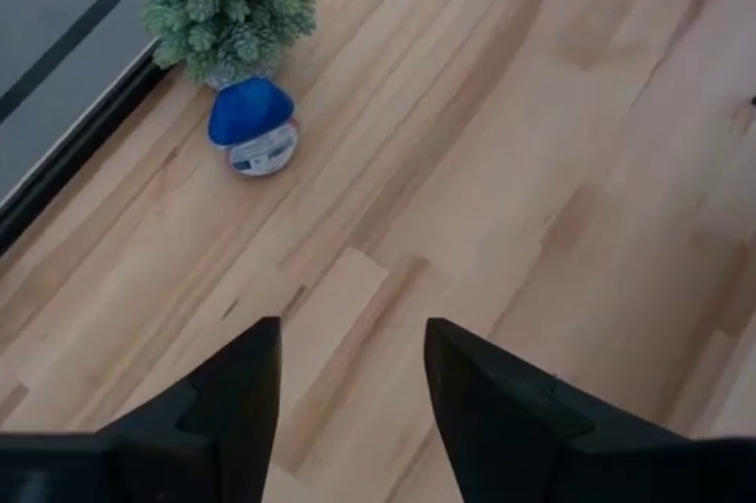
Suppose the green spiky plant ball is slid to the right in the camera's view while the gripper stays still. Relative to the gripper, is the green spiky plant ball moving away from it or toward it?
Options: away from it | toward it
toward it
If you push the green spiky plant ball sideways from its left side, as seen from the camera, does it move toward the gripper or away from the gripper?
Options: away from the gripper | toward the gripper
toward the gripper
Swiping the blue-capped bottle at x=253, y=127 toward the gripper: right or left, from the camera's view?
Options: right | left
right
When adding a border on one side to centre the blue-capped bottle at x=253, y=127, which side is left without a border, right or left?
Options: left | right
right
